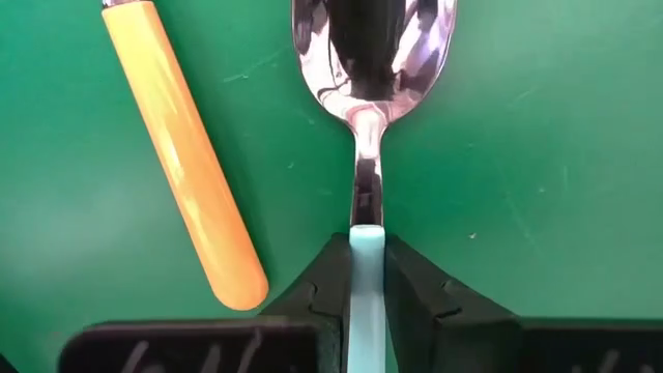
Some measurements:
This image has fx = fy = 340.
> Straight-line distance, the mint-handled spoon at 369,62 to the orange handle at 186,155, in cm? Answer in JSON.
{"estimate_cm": 5.4}
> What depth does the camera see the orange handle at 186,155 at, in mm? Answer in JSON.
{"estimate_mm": 90}
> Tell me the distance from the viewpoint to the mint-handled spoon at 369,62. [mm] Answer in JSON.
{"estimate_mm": 81}
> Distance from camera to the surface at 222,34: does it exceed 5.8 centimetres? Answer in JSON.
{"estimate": true}
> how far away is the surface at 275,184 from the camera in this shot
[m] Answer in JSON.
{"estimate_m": 0.102}
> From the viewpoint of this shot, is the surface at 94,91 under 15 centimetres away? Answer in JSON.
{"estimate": true}
